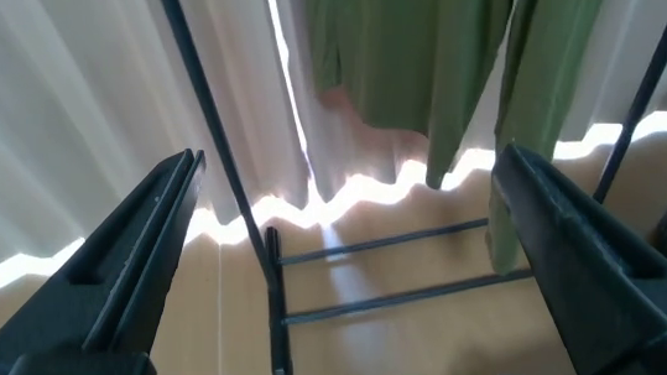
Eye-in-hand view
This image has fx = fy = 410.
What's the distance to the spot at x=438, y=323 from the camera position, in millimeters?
I'd estimate 835 mm.

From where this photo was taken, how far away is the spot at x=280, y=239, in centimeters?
Looks like 102.1 cm.

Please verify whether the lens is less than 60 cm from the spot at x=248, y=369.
No

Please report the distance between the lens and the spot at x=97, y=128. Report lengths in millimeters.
799 mm, roughly.

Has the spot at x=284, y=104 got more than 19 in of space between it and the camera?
Yes

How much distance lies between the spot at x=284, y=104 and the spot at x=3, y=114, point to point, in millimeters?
My estimate is 546 mm.

